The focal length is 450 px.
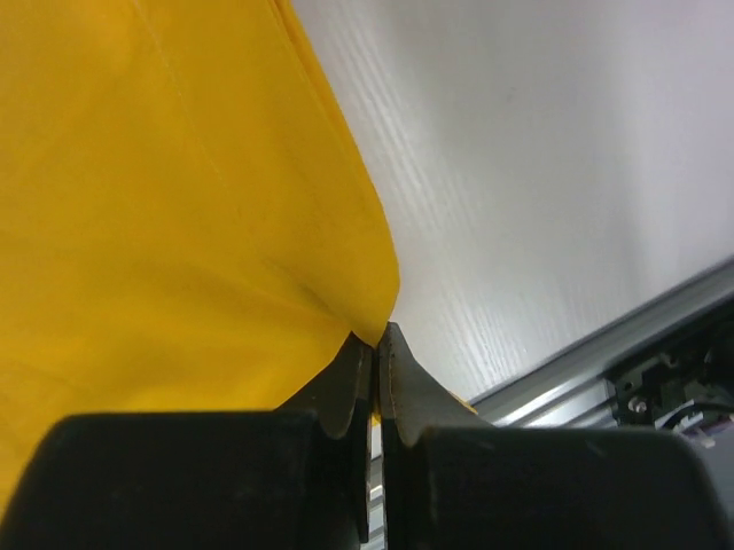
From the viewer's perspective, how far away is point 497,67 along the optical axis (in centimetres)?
20.8

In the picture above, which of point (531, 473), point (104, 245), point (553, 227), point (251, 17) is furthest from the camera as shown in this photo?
point (553, 227)

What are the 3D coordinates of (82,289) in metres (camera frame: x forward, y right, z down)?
(0.191, -0.126, 0.006)

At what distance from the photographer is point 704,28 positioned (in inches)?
9.06

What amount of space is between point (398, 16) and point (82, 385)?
21.7 centimetres

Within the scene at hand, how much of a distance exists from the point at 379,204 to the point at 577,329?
6.70 inches

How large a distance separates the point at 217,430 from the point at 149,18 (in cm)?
17.6

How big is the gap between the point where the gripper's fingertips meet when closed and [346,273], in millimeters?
59

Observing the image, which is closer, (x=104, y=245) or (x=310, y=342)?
(x=104, y=245)

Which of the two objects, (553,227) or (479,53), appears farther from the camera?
(553,227)

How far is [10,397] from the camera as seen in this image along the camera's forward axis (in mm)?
199

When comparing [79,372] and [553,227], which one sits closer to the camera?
[79,372]

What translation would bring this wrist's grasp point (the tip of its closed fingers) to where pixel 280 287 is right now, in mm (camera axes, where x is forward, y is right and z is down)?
(57, -43, -14)

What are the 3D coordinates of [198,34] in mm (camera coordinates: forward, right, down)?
(163, -64, -89)

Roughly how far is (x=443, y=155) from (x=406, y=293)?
0.076 meters

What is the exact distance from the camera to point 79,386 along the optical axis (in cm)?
20.5

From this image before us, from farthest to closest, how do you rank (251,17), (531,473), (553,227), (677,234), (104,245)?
(677,234) → (553,227) → (104,245) → (251,17) → (531,473)

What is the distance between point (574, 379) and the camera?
12.34 inches

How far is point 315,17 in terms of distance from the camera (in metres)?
0.178

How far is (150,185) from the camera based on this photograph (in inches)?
7.12

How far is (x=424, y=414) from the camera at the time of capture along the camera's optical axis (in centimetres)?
7.5

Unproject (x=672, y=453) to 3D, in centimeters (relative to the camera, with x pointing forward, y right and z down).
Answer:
(3.2, 2.2, 1.3)

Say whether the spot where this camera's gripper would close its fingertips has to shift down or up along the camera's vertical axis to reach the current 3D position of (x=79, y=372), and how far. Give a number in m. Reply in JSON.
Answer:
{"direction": "down", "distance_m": 0.025}

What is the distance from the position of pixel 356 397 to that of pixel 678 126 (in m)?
0.265

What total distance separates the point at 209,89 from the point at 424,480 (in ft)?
0.570

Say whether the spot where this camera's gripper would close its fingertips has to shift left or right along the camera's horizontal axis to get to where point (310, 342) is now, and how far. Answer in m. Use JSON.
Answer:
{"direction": "left", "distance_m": 0.031}

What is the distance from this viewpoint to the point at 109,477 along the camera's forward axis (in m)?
0.031
